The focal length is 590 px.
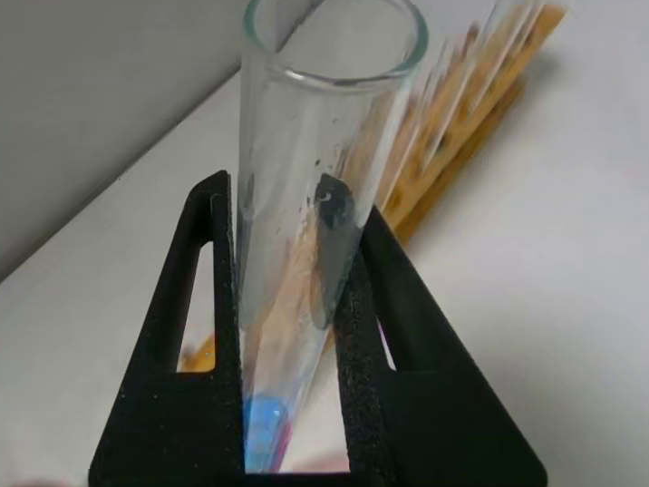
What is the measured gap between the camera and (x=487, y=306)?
43.6cm

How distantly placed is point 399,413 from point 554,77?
0.530 metres

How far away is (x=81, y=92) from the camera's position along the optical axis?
1.268ft

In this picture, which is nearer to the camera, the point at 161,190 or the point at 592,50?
the point at 161,190

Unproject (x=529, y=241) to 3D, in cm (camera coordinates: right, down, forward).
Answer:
(14.9, -0.2, 46.3)

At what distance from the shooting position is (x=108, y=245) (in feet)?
1.439

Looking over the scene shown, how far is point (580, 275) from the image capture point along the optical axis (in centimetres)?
45.2

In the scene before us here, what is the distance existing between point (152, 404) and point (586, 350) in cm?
40.3

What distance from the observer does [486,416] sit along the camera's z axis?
7.7 cm

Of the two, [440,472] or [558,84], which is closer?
[440,472]

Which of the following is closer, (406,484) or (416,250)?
(406,484)

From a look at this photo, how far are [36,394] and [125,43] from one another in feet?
0.833

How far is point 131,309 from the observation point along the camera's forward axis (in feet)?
1.366

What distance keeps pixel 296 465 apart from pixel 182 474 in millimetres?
327

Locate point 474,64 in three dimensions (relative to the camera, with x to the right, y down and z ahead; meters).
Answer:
(0.105, -0.128, 0.434)

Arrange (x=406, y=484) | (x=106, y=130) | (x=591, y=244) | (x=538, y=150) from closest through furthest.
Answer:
(x=406, y=484) → (x=106, y=130) → (x=591, y=244) → (x=538, y=150)

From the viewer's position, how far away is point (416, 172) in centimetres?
38.6

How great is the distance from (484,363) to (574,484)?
0.083 metres

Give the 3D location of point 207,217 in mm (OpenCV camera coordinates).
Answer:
(-24, -5, 115)

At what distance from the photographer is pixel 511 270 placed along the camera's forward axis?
45.0cm

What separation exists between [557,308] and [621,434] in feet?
0.279

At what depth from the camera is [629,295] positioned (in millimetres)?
446

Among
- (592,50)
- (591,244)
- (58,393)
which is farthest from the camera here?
(592,50)
